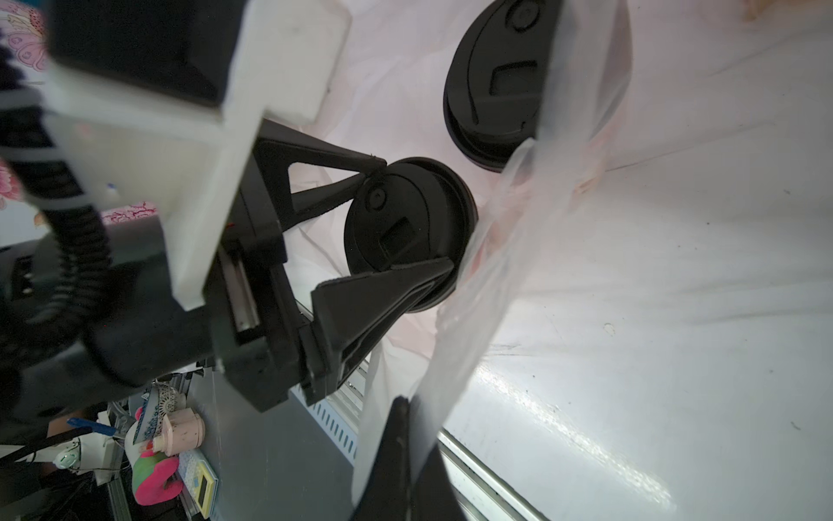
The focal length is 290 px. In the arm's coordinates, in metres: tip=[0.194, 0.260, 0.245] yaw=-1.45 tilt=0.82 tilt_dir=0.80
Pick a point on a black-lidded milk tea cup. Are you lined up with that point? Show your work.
Black-lidded milk tea cup: pixel (408, 229)
Spot straight below the gripper: (540, 335)
Gap right in the picture ≈ -0.032 m
Gap up in the picture ≈ 0.069 m
Picture right, in the arm's axes = (cos(yaw), sin(yaw)) = (cos(-1.45), sin(-1.45)) = (0.121, -0.993)
Picture up, in the arm's axes = (-sin(yaw), cos(yaw)) = (0.993, 0.121)
Move = gap right × picture right + gap up × picture up = -0.032 × (0.121, -0.993) + 0.069 × (0.993, 0.121) = (0.065, 0.040) m
Target = tip + move = (0.194, 0.260) + (0.065, 0.040) = (0.259, 0.300) m
Distance to move = √(0.065² + 0.040²) = 0.076 m
Lined up (within 0.02 m)? 0.076 ≥ 0.02, so no
